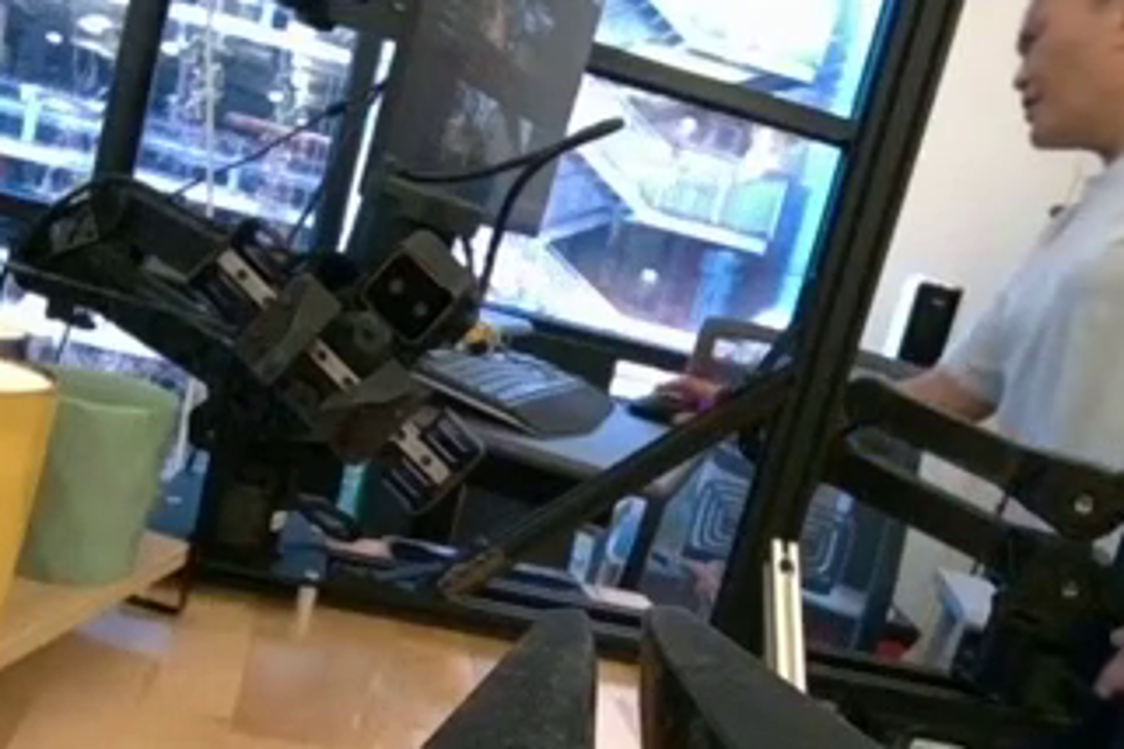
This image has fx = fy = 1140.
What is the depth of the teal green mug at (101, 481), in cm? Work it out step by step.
Real size ~ 10.6 cm
Edges: (86, 581), (117, 377)
Apparent size = sqrt((117 - 86)**2 + (581 - 377)**2) = 206 px
Distance = focal length * real size / apparent size = 1140 * 10.6 / 206 = 58.7 cm
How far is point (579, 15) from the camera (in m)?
1.529
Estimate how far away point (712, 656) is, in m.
0.093
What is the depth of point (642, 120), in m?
3.624
